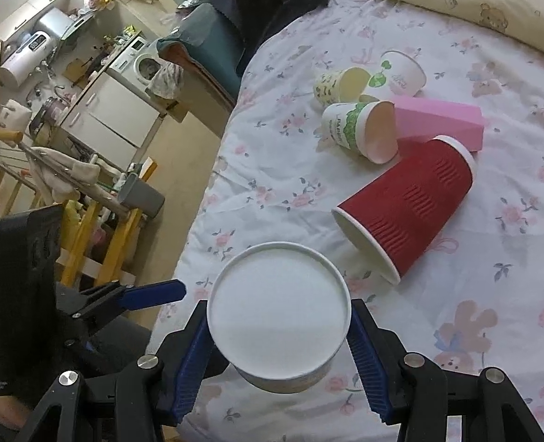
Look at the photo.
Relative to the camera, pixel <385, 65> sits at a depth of 30.3 centimeters.
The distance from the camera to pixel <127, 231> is 144.8 centimeters.
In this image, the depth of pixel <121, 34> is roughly 226.8 centimeters.
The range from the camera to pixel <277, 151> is 42.9 centimeters.
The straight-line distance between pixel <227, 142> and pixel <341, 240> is 29.1 centimeters.
